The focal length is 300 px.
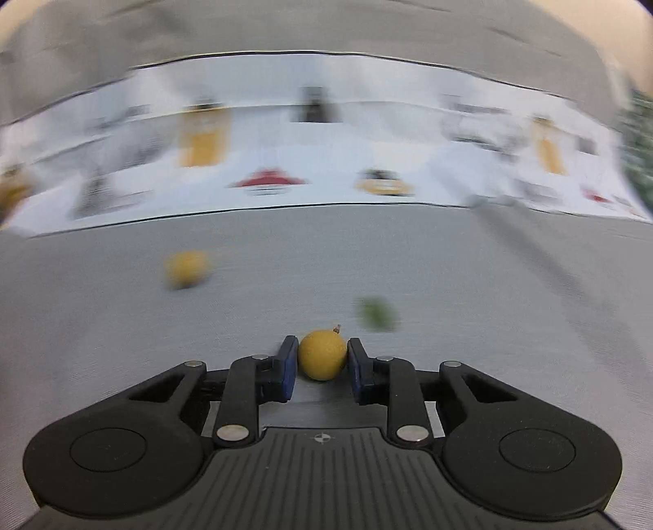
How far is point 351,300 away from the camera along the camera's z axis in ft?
0.662

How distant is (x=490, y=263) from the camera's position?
234 millimetres

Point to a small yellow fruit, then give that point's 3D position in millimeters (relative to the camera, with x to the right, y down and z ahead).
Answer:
(322, 354), at (-1, 34, 126)

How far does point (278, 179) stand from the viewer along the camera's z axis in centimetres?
35.9

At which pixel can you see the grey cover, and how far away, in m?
(122, 326), 0.177 m

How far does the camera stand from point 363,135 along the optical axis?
42.5 centimetres

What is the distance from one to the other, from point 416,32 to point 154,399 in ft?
1.961

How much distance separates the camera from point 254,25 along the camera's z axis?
0.345 metres

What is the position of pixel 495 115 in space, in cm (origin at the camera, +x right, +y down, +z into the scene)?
(31.1, -28.8, 44.1)

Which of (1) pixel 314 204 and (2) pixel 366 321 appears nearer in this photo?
(2) pixel 366 321

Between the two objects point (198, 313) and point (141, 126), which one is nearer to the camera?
point (198, 313)

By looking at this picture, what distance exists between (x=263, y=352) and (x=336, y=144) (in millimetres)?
340

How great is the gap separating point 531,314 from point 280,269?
0.633ft

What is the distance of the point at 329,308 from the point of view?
0.643ft

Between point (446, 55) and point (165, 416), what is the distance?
0.611 metres

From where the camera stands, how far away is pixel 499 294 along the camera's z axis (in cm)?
20.4

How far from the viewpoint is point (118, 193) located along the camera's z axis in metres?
0.337

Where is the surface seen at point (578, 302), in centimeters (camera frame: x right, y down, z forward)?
(21.3, 2.4, 19.1)

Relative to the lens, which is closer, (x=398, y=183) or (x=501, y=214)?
(x=501, y=214)
